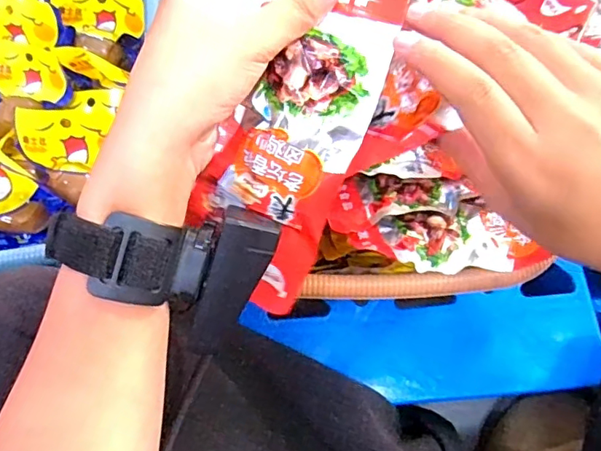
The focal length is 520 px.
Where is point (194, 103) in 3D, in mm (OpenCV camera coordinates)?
(-44, -51, 212)

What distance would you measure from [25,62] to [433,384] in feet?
1.322

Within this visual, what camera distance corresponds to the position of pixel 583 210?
8.74 inches

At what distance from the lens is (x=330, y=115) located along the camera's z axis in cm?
25.0

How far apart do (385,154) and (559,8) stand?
0.186m

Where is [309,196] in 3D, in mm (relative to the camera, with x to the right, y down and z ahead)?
(5, -15, 263)

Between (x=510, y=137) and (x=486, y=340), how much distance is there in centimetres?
23.0

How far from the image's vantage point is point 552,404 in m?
0.450

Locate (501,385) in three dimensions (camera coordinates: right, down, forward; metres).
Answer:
(0.147, 0.116, 0.393)

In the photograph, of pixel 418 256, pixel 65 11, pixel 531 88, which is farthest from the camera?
pixel 65 11

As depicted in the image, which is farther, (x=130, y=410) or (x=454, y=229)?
(x=454, y=229)

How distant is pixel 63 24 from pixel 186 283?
0.924ft

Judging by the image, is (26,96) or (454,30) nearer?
(454,30)

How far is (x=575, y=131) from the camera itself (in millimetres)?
209

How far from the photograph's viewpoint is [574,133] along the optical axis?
0.685 feet

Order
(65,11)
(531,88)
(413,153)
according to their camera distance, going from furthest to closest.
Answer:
(65,11)
(413,153)
(531,88)

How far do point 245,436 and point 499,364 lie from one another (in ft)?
0.652

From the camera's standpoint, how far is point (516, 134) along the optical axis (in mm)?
211

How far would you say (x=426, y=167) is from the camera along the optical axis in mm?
324

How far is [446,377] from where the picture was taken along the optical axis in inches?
15.50

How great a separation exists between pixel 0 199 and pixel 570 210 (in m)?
0.338

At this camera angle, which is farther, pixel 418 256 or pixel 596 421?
pixel 596 421

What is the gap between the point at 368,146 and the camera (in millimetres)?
266
